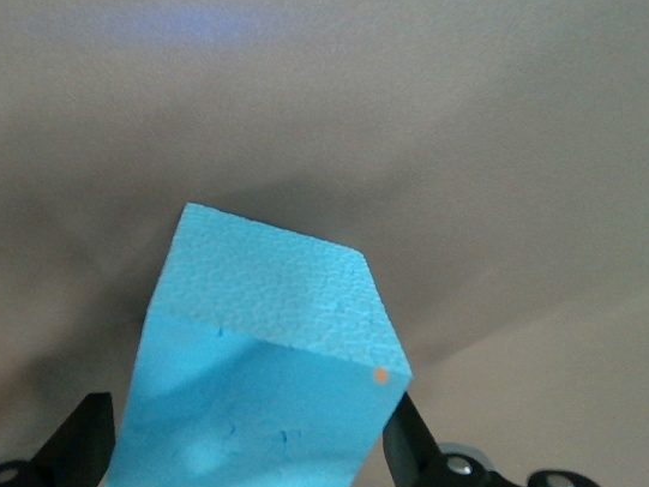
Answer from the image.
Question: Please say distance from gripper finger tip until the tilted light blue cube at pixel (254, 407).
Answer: 68mm.

